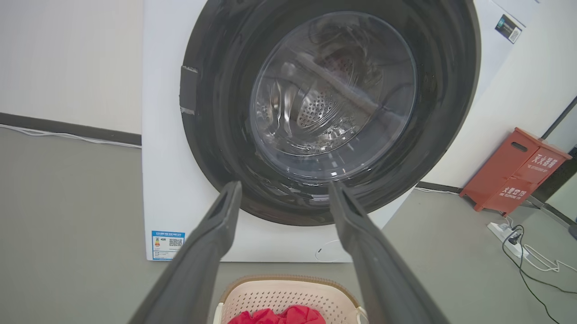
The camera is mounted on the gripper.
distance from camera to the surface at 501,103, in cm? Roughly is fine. 133
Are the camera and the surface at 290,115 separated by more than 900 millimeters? No
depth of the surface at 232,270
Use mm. 626
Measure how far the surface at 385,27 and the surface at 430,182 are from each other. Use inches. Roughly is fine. 63
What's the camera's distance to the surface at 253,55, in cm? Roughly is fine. 33
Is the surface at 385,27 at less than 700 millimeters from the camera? Yes
